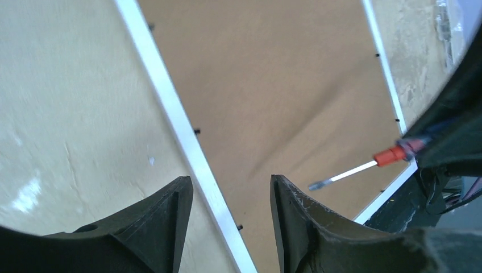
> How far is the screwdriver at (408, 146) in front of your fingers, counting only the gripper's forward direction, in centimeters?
4.8
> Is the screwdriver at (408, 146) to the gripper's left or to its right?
right
